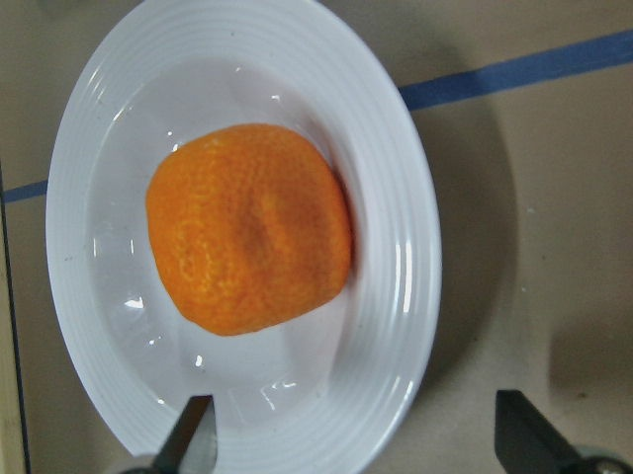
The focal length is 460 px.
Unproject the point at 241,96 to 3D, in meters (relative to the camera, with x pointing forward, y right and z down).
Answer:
(0.195, -0.033, -0.060)

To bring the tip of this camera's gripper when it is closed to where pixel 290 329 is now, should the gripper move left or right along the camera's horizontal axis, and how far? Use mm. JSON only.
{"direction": "left", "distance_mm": 24}

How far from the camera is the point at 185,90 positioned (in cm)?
20.9

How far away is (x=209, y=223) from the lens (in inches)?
5.37

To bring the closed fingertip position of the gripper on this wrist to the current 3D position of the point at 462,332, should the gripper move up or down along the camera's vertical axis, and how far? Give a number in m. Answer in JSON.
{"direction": "up", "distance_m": 0.023}

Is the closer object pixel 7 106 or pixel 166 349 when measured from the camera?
pixel 166 349

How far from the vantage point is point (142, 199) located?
9.49 inches

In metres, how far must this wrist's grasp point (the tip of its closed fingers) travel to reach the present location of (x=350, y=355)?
0.017

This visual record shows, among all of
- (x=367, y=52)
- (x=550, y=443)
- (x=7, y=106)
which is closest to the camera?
(x=550, y=443)

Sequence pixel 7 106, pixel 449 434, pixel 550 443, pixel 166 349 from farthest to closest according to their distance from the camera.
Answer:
pixel 7 106
pixel 166 349
pixel 449 434
pixel 550 443

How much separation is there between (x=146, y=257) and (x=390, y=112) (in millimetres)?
159

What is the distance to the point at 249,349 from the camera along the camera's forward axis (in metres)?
0.217

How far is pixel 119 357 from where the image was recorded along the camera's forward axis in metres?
0.240

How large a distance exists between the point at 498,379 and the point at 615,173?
3.09 inches

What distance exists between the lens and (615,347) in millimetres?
143

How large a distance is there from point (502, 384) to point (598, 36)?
0.118 metres

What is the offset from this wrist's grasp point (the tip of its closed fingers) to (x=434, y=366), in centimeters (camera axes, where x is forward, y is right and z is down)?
(1.5, 3.2, -0.8)

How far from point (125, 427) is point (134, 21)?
0.197 metres

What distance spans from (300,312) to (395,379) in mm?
40

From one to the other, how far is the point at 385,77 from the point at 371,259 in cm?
6.0

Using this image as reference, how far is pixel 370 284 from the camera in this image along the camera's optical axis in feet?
0.531

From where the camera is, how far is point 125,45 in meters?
0.214

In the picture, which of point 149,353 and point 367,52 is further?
point 149,353

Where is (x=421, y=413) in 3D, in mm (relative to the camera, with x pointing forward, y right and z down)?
(179, 40, 69)

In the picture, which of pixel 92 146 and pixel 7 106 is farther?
pixel 7 106

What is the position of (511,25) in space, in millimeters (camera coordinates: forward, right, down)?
(154, 65, -71)

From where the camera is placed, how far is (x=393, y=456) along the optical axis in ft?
0.613
